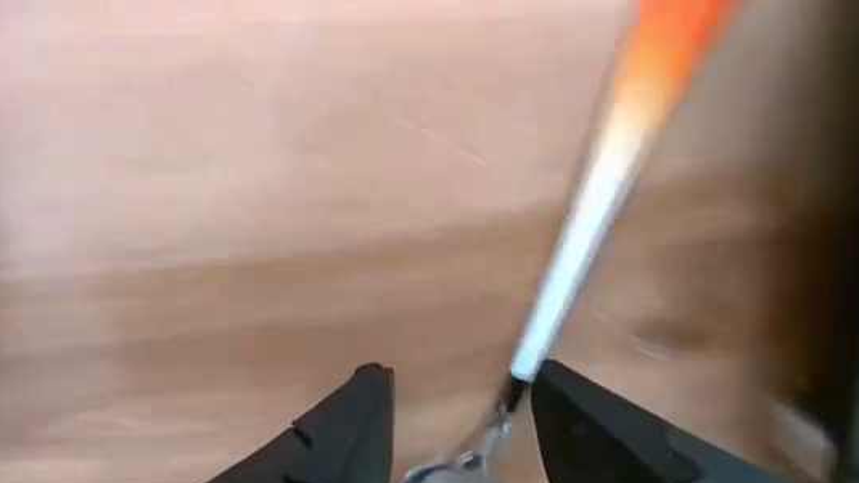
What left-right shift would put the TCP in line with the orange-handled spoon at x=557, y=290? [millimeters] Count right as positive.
17
